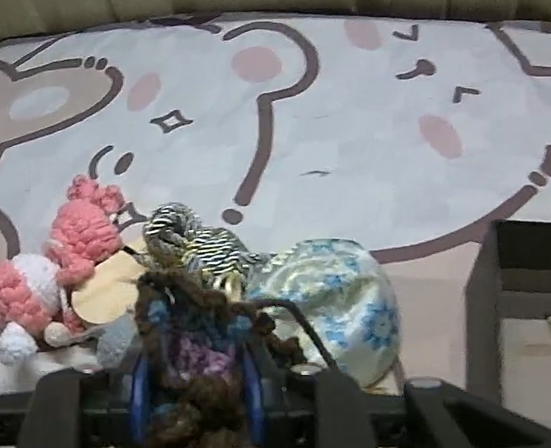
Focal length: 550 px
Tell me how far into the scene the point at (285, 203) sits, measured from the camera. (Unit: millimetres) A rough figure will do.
389 mm

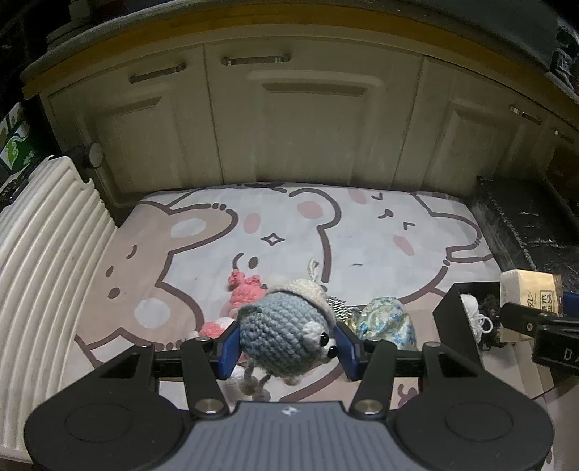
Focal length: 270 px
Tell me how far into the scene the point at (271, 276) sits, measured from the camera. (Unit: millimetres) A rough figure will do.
385 mm

